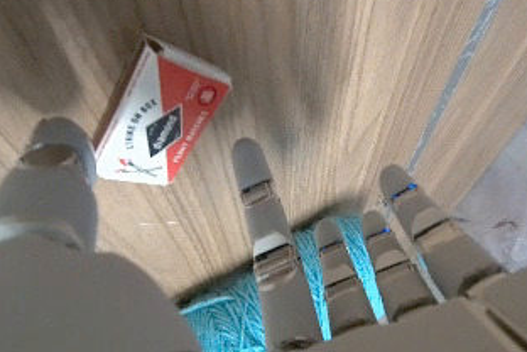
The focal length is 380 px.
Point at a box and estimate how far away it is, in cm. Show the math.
Location: (162, 112)
Edge pixels: (126, 182), (190, 53)
Span in pixels = √((190 − 126)² + (182 − 53)²) = 144 px
Physical span ≈ 5.6 cm
Distance = focal length × physical span / span in pixels = 380 × 5.6 / 144 = 14.8 cm
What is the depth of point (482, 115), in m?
0.417
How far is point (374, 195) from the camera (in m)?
0.406
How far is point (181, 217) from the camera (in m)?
0.226
